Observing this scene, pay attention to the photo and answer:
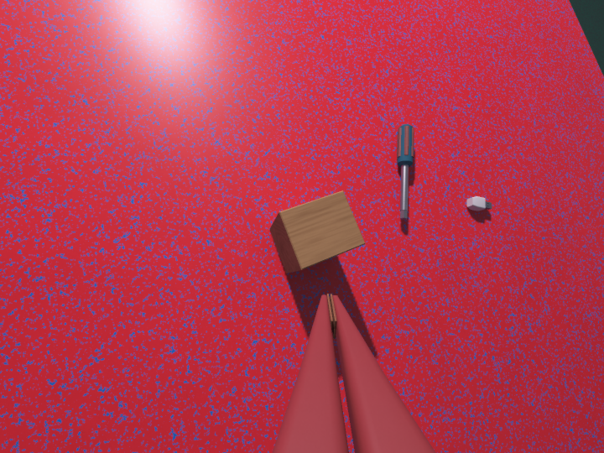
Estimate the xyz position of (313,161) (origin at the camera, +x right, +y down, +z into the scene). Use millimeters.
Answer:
(13, -75, 318)

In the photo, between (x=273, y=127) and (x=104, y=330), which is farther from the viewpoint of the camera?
(x=273, y=127)

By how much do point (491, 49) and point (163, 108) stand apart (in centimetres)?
47.5

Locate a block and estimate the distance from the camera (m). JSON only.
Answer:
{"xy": [315, 231], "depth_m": 0.223}

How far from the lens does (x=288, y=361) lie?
27.0 centimetres

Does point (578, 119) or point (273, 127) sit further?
point (578, 119)

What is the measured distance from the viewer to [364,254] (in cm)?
30.9

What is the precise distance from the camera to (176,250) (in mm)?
268

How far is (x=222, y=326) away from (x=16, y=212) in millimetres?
209

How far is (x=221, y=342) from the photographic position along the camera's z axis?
260 millimetres

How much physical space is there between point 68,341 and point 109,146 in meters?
0.18

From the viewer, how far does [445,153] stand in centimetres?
36.2

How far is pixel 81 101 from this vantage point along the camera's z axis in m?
0.28

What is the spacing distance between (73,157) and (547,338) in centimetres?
56.3

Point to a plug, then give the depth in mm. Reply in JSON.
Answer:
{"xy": [478, 204], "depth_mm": 341}

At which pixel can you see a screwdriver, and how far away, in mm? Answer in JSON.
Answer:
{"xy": [404, 162], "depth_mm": 326}

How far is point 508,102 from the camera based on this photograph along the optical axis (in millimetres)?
406

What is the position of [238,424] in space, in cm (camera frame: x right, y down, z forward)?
(-5.7, 17.9, 25.0)

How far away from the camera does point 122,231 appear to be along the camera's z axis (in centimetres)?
26.1

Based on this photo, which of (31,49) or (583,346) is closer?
(31,49)
